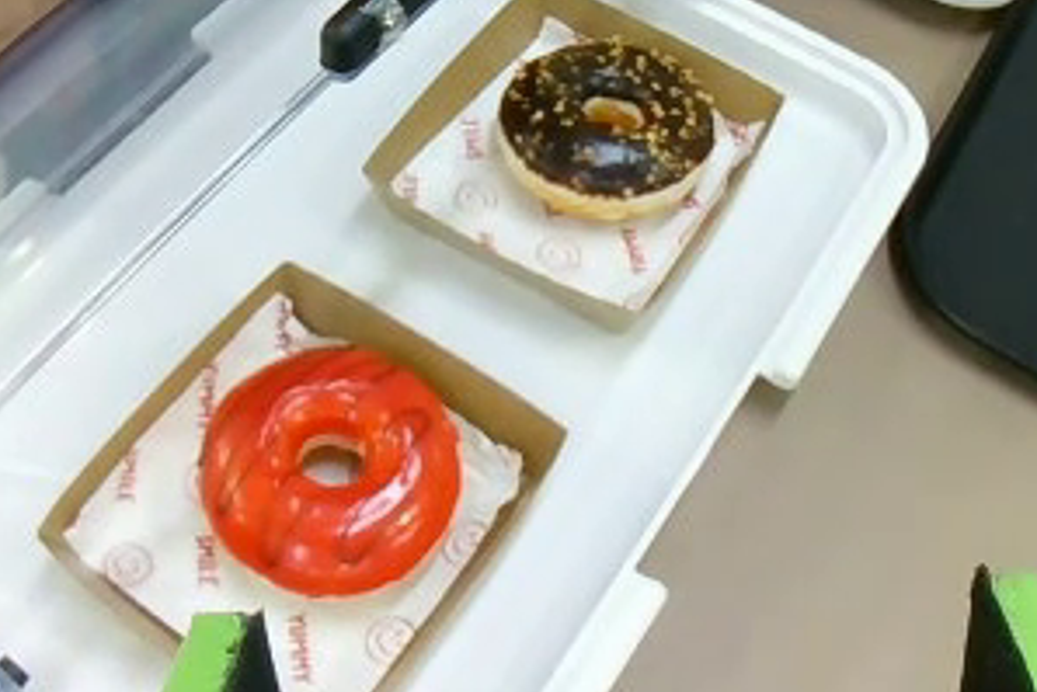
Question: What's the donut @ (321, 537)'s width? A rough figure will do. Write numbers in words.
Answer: nine centimetres

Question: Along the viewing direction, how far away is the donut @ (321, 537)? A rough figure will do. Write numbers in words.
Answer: forty-one centimetres

